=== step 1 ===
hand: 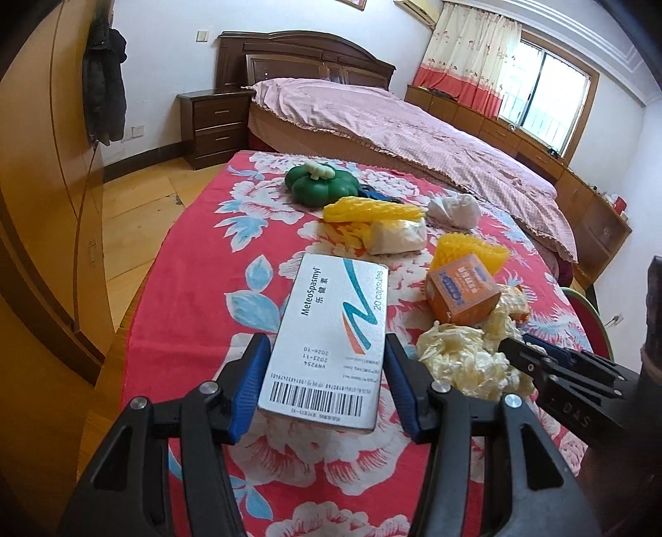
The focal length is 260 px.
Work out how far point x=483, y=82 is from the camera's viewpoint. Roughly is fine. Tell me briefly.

Roughly 81 in.

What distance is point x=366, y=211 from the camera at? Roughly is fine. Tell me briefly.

Somewhere near 9 in.

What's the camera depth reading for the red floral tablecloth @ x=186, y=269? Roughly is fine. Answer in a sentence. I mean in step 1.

Its depth is about 8 in.

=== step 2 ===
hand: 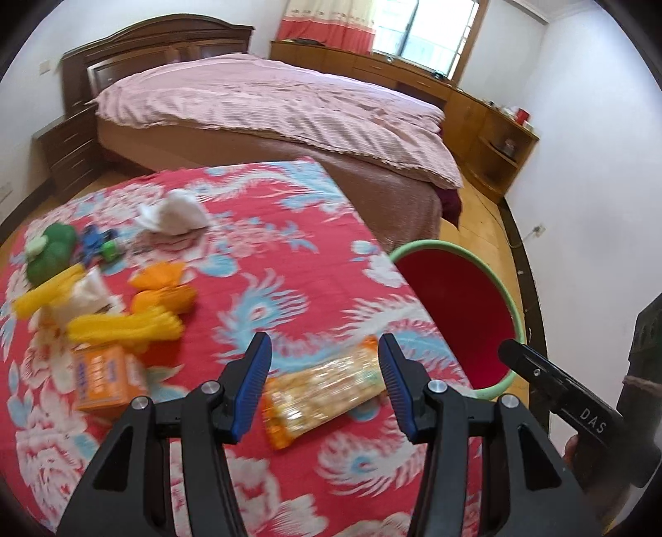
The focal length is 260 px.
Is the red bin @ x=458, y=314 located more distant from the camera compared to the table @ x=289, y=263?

yep

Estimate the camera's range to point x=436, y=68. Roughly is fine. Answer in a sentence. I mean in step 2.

It's about 87 in away.

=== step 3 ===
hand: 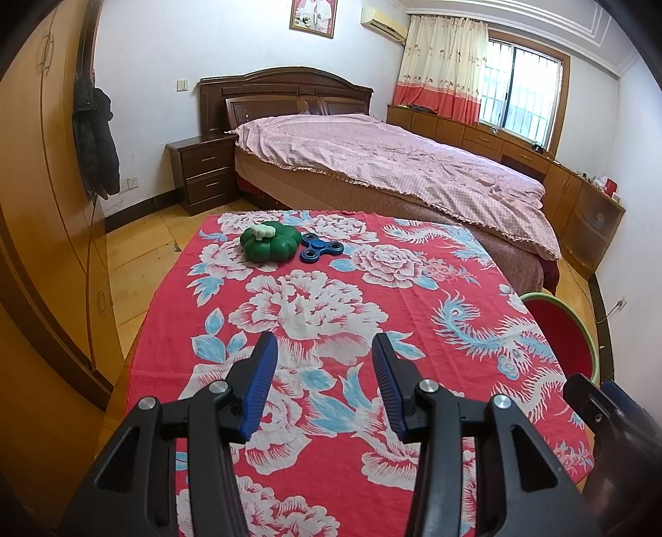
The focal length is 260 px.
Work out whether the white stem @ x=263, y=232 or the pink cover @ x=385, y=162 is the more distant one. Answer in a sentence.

It's the pink cover.

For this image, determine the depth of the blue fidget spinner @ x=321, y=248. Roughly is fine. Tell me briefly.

Somewhere near 16 in.

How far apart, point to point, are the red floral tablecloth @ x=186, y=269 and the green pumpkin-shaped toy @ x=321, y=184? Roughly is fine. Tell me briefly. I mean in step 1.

7 in or so.

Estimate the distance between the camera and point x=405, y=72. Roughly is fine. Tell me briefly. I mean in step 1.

Estimated at 96 in.

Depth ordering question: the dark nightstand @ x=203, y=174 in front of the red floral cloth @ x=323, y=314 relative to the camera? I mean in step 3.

nope

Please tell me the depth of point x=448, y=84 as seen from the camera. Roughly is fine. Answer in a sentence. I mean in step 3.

I'd say 93 in.

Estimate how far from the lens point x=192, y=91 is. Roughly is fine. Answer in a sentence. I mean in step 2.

I'd estimate 32 in.

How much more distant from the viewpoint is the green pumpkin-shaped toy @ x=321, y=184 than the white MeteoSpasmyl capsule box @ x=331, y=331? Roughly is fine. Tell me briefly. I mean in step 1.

Estimated 7 in.

